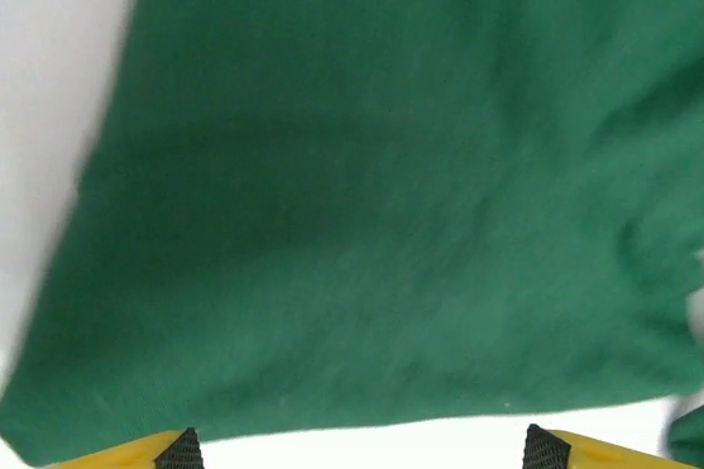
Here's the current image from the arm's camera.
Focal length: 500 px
Query: Fingertips: closer than 0.1 m to the cloth located at x=401, y=195? True or false?
Result: True
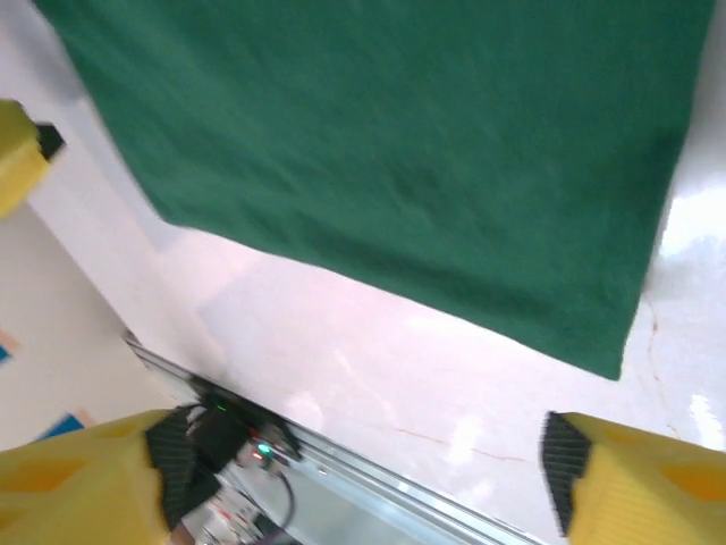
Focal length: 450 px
Query: Fingertips: closer than 0.05 m to the green fabric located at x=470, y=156? True or false?
Result: False
